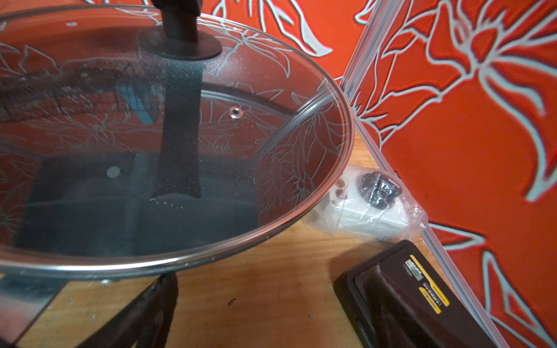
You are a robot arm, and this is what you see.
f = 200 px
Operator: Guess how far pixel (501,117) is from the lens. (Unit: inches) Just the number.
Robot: 9.0
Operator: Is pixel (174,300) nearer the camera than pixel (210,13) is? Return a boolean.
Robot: True
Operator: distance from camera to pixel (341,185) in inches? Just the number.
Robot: 7.9
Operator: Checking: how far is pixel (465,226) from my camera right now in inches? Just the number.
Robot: 10.3
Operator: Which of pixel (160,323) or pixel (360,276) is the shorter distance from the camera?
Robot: pixel (160,323)
